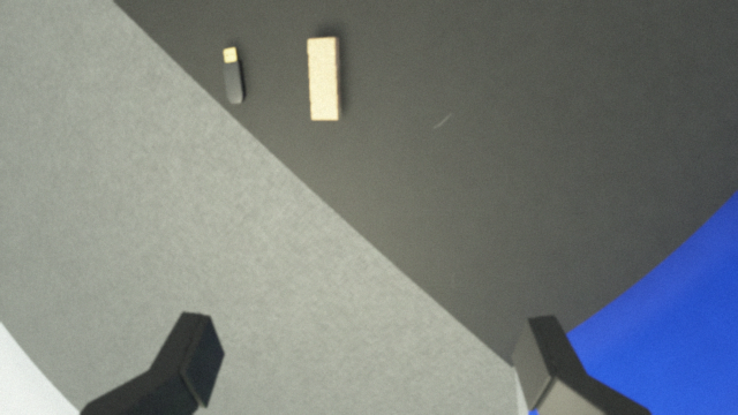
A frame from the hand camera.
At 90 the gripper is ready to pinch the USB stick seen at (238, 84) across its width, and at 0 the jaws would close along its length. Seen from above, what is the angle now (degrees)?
85
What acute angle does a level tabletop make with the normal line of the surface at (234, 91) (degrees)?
89
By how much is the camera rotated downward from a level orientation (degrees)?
64
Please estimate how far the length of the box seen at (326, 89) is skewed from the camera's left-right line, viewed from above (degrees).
89
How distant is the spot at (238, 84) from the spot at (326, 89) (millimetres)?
85
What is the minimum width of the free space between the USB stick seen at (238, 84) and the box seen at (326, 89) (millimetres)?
66
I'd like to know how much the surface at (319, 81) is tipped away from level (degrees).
0
